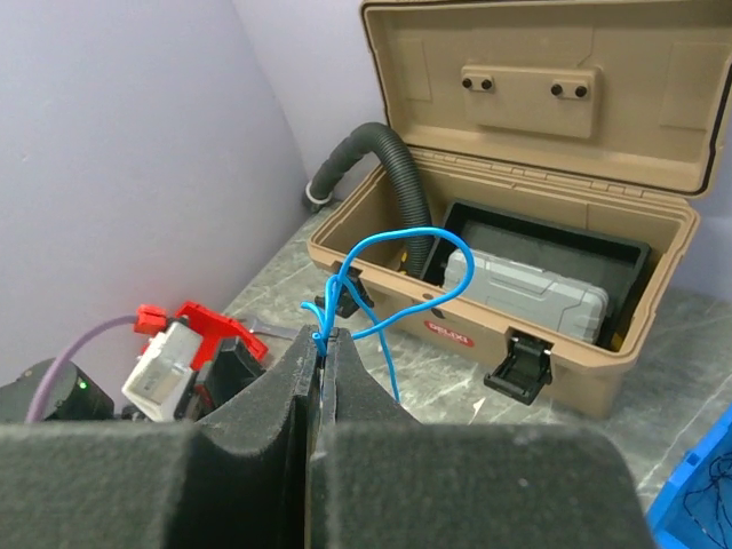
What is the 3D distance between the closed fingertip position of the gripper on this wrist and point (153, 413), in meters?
0.231

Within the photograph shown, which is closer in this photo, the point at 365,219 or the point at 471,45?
the point at 471,45

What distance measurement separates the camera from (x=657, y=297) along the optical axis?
518 millimetres

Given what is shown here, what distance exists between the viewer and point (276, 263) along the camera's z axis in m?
0.992

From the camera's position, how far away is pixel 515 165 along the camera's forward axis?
0.710 metres

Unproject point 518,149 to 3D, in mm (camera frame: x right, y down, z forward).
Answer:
(214, -177, 707)

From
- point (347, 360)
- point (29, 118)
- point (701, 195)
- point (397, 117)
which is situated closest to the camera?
point (347, 360)

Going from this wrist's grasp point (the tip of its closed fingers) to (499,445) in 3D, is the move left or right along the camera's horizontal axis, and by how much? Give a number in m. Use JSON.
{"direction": "right", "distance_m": 0.021}

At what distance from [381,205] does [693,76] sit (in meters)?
0.438

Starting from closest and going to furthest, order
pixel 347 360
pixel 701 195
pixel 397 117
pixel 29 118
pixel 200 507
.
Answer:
pixel 200 507 → pixel 347 360 → pixel 701 195 → pixel 29 118 → pixel 397 117

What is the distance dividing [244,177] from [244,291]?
21.9cm

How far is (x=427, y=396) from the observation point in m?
0.710

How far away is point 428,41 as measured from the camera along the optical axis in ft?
2.232

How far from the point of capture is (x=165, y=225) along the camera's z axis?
83.4 cm

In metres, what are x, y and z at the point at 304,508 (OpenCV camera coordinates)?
(-0.008, 0.029, 0.062)

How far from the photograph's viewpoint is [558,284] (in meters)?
0.597

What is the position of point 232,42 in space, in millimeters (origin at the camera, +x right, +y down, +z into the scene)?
(-231, -400, 842)

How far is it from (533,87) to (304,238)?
1.782 ft

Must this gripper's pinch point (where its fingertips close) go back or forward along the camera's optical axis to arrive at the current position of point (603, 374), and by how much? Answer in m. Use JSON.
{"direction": "forward", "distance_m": 0.348}

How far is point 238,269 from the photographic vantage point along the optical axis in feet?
3.249

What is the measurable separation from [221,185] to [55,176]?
0.288m

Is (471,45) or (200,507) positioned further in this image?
(471,45)

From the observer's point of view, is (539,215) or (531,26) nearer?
(531,26)

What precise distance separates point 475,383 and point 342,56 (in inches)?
21.34

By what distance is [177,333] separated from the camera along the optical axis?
0.331 meters

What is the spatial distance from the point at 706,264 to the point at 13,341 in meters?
0.964

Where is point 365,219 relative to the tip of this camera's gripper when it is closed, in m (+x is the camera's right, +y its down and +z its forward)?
(0.010, -0.106, 0.643)
